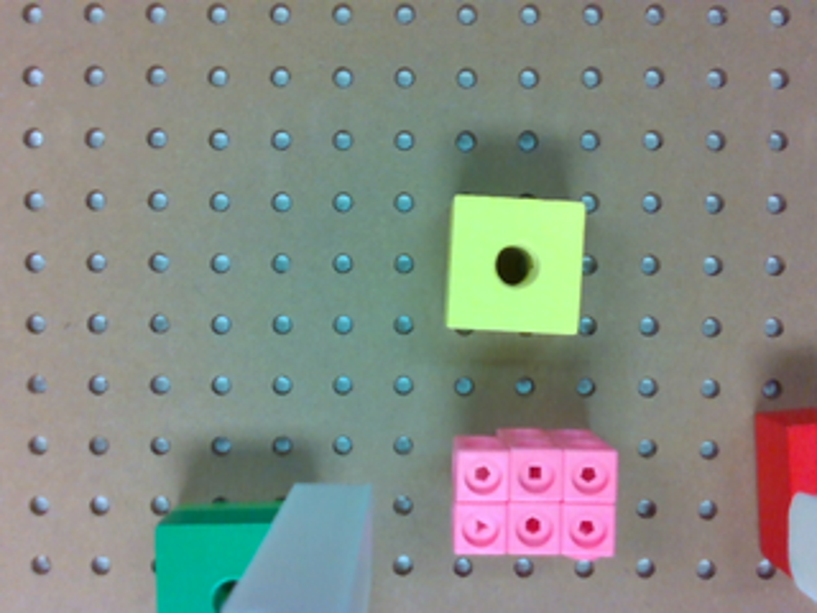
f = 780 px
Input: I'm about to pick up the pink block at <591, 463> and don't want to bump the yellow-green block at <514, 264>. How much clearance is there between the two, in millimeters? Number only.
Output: 41
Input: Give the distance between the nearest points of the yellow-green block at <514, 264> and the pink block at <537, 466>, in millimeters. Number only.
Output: 40
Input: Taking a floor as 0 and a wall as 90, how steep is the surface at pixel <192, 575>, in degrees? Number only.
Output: 2
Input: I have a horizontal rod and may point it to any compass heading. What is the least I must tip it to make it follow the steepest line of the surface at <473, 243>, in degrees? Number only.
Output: 2
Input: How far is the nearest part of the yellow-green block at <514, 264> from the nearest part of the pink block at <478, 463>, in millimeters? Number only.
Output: 40
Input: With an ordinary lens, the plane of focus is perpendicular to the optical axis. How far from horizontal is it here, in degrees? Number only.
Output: 2
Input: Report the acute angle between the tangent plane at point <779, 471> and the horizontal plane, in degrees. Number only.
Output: 89
